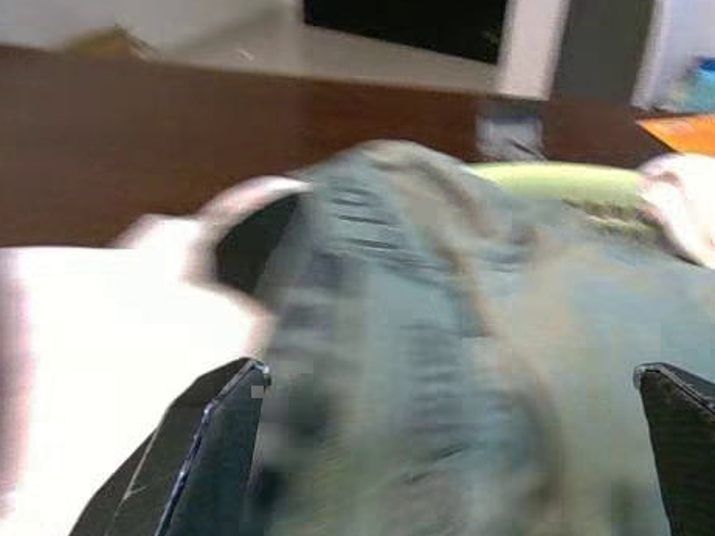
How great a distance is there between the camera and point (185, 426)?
8.6 centimetres

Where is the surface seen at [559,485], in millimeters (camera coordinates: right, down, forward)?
(43, 47, 132)

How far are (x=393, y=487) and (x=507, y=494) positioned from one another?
25 mm

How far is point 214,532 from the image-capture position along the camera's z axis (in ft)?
0.274

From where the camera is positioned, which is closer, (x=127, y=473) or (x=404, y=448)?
(x=127, y=473)

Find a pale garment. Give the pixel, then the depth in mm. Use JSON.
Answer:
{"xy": [537, 440], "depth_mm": 139}

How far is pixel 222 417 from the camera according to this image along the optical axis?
9.1 centimetres

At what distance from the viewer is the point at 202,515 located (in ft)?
0.263

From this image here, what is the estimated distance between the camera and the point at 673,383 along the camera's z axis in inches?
3.94

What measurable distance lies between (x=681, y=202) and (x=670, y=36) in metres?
0.859

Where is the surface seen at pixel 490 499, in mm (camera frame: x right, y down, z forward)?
(28, 49, 131)

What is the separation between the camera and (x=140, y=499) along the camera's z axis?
7.4 centimetres

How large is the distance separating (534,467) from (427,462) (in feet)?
0.078

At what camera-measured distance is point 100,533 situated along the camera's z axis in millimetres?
71

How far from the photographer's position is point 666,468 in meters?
0.099

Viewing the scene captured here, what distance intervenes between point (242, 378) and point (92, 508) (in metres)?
0.032
